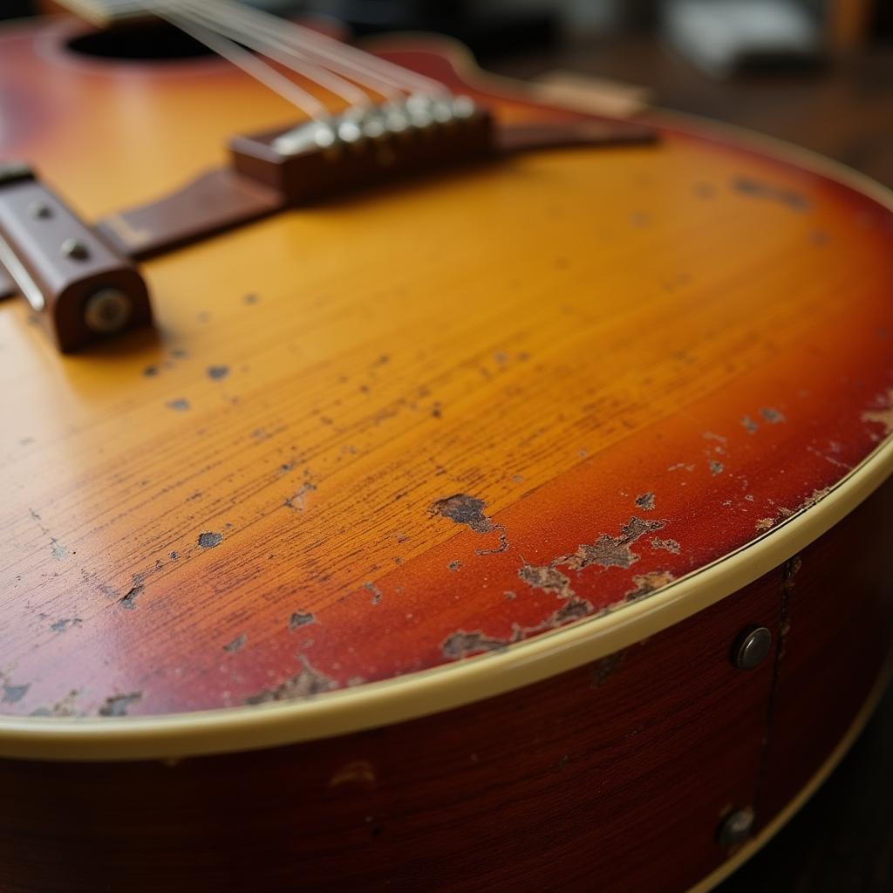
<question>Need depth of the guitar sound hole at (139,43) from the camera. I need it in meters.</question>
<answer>~0.729 m</answer>
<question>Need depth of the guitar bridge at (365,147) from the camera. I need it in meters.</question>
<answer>~0.529 m</answer>
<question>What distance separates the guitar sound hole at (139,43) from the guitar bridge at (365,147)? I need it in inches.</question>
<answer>~10.0 in</answer>
